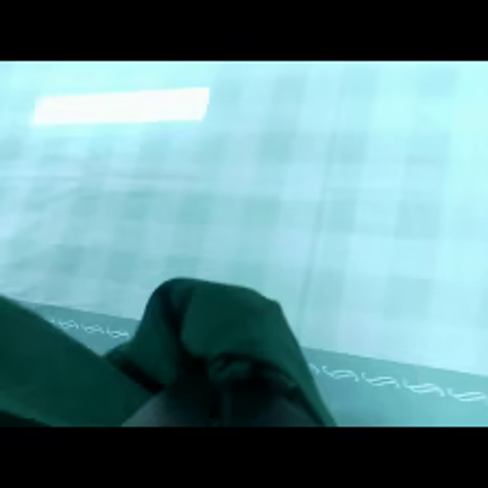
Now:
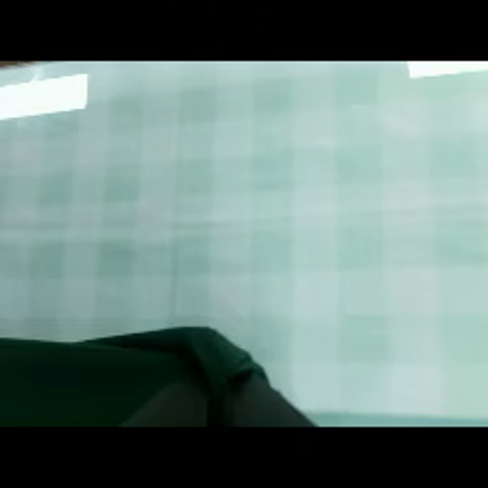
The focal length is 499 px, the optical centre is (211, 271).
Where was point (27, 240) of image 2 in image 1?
[183, 181]
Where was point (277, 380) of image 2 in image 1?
[416, 342]
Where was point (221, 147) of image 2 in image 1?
[387, 114]
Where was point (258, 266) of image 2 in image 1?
[410, 230]
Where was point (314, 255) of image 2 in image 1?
[474, 227]
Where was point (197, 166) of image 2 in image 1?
[359, 130]
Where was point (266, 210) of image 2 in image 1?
[427, 178]
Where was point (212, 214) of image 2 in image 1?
[369, 176]
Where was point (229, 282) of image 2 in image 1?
[378, 241]
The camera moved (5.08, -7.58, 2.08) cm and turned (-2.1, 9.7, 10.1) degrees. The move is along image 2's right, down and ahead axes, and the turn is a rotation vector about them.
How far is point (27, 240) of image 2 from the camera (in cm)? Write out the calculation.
Match in image 1: (183, 181)
Lens distortion: small
Corrected for the turn = (183, 181) rotated by (2.1, -9.7, -10.1) degrees = (79, 173)
Disparity in y = 173 - 240 = -67 px
Pixels from centre = 173 - 271 = -98 px
Depth = (focal length * move down - pixels from centre * move ahead) / disparity = (499 * (-7.58) - (-98) * 2.08) / (-67) = (-3782.42 - (-203.84)) / (-67) = -3578.58 / (-67) = 53.4 cm
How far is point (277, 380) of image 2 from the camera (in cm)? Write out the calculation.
Match in image 1: (416, 342)
Lens distortion: small
Corrected for the turn = (416, 342) rotated by (2.1, -9.7, -10.1) degrees = (330, 292)
Disparity in y = 292 - 380 = -88 px
Pixels from centre = 292 - 271 = 21 px
Depth = (focal length * move down - pixels from centre * move ahead) / disparity = (499 * (-7.58) - 21 * 2.08) / (-88) = (-3782.42 - 43.68) / (-88) = -3826.1 / (-88) = 43.5 cm
